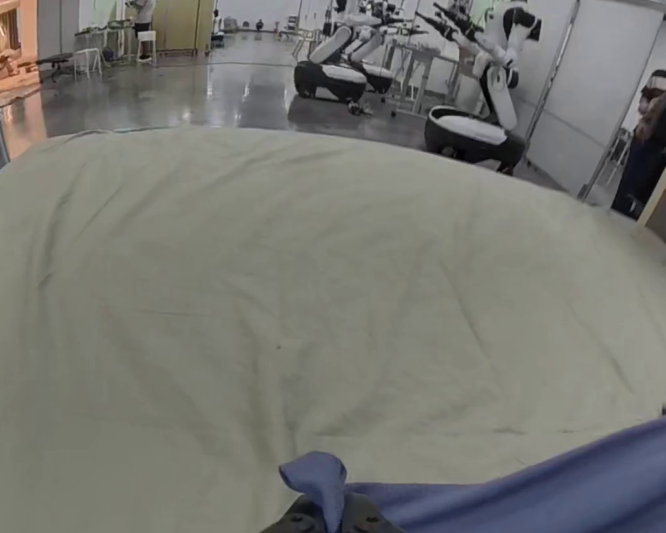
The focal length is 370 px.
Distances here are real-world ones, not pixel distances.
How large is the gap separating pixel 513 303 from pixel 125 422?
17.71 inches

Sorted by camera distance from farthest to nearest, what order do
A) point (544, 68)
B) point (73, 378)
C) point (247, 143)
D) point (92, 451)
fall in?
1. point (544, 68)
2. point (247, 143)
3. point (73, 378)
4. point (92, 451)

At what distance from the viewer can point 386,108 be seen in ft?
12.494

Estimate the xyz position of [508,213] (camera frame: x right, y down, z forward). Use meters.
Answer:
(0.361, -0.122, 0.710)

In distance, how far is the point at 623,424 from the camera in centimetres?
30.2

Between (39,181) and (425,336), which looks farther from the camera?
(39,181)

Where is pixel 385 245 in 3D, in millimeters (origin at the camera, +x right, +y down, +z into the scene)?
(70, -29, 488)

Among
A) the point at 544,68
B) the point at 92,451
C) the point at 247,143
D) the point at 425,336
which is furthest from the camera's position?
the point at 544,68

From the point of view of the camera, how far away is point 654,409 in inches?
12.98

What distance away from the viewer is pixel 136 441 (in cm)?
21.6

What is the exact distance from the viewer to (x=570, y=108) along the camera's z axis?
262.1cm

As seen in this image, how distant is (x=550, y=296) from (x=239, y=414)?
0.456 m

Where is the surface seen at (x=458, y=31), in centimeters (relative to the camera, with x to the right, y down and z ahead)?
(84.1, -167.9, 218.2)

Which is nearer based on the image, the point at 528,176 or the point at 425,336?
the point at 425,336

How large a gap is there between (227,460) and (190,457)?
0.087 feet

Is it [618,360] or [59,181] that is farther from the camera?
[59,181]

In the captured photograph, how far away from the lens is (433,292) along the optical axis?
42.1 centimetres

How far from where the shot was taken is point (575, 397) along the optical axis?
12.75 inches

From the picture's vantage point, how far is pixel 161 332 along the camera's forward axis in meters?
0.303

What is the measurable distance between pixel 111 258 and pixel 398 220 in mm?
400

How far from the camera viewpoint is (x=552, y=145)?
2.884 meters

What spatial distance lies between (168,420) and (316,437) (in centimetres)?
11.2

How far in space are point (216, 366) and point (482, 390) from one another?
0.792 feet
